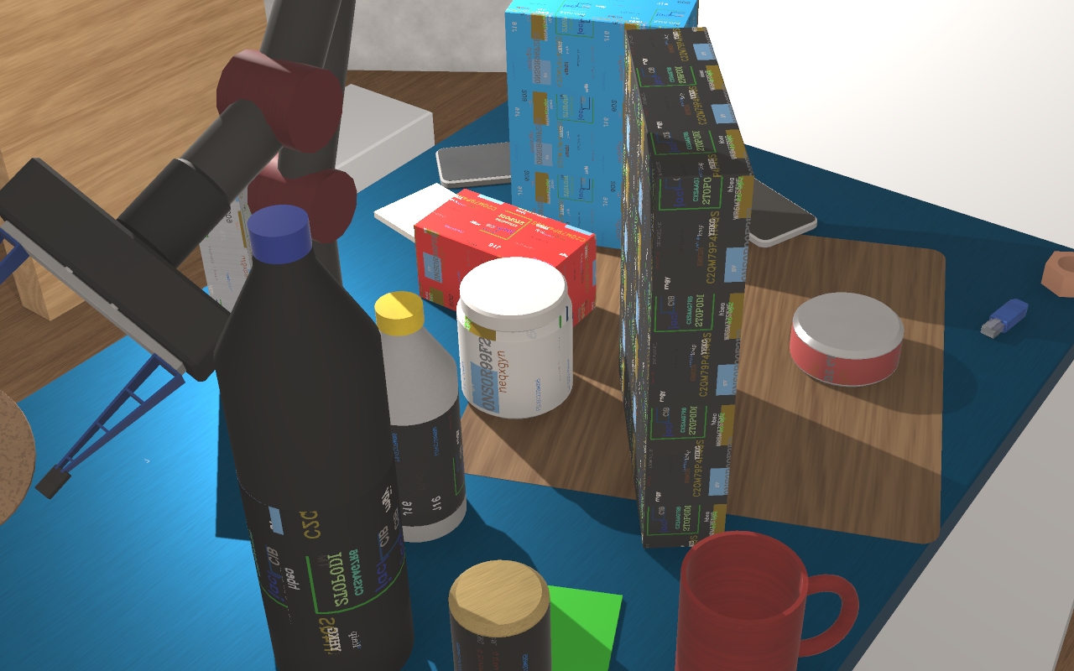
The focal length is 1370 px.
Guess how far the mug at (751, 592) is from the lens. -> Around 33 inches.
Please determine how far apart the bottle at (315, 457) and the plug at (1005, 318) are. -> 25 inches or so.
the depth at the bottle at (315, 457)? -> Its depth is about 28 inches.
